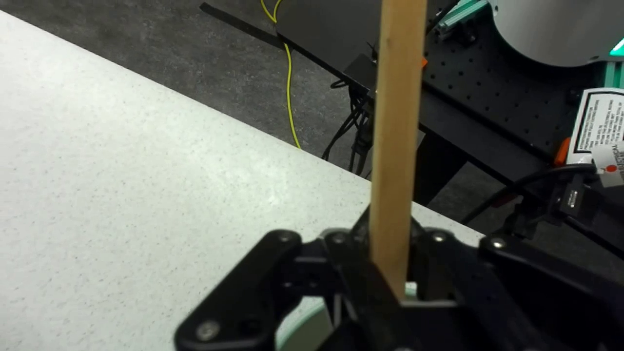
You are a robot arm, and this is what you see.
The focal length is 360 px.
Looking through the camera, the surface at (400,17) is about 5.1 inches away.
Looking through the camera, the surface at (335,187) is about 13.3 inches away.
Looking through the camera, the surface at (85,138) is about 14.3 inches away.
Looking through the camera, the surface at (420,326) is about 3.5 inches away.
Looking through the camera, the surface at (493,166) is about 16.4 inches away.
